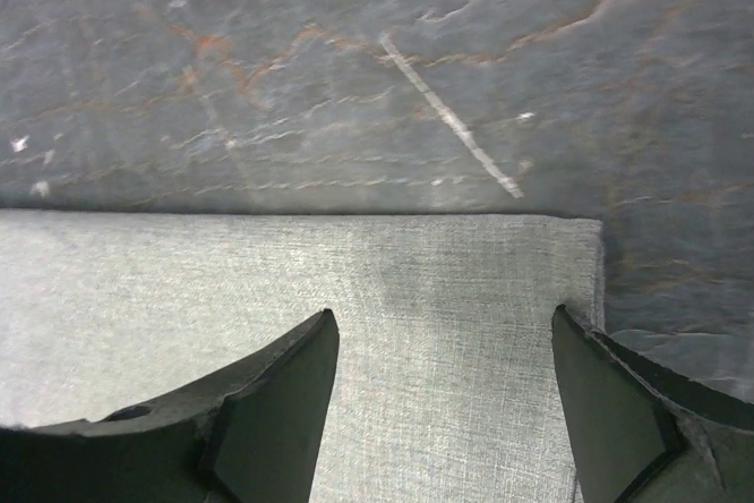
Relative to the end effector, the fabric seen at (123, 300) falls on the left.
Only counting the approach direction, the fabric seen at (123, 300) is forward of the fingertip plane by 5 cm.
